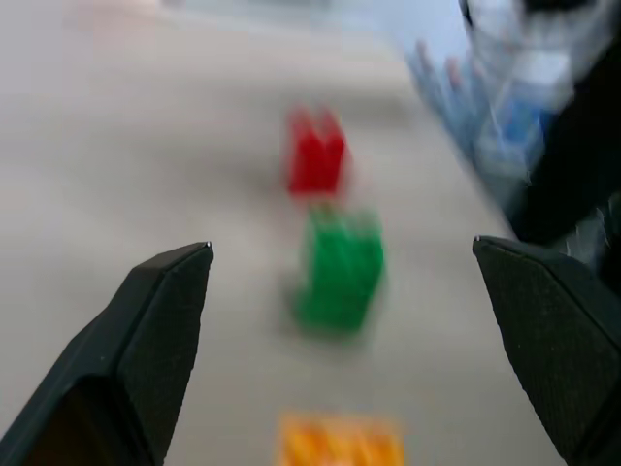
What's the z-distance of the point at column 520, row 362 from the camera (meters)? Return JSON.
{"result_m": 0.081}
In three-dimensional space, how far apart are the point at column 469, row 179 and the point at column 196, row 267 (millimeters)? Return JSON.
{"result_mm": 247}
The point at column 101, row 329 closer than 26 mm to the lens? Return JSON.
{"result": false}
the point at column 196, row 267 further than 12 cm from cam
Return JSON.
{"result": false}
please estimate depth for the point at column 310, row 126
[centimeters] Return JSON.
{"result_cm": 21.3}
